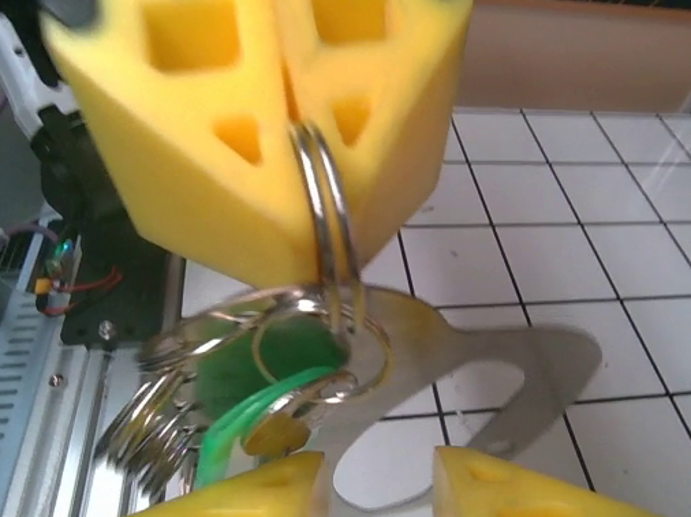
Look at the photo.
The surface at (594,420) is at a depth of 16.2 inches.
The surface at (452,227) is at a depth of 21.3 inches.
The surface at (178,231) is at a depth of 2.9 inches.
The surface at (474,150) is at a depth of 24.8 inches.
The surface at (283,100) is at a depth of 2.4 inches.
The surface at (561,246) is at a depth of 21.2 inches.
